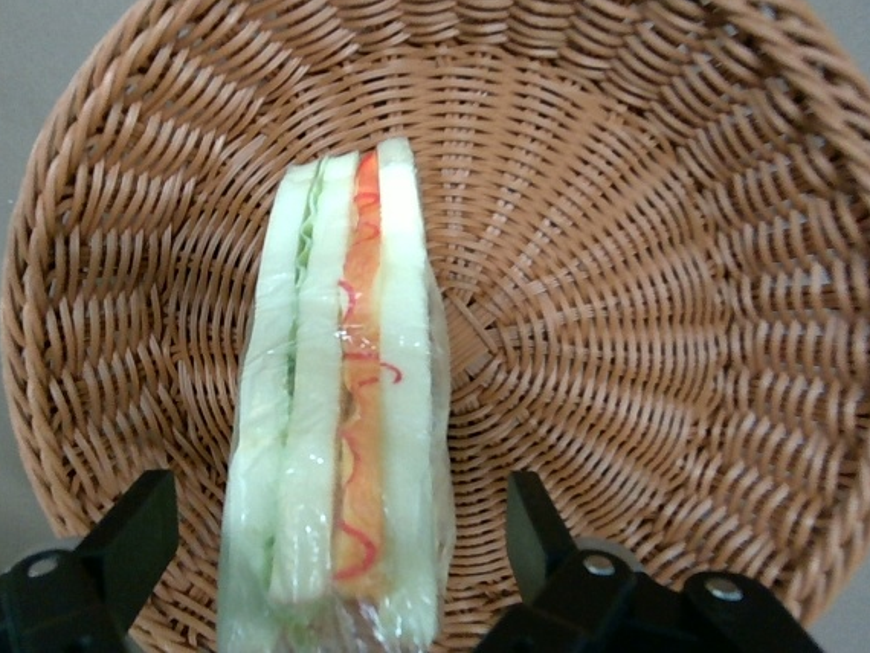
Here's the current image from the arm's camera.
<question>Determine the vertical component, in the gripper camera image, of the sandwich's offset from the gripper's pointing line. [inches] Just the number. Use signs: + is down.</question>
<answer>-1.1</answer>
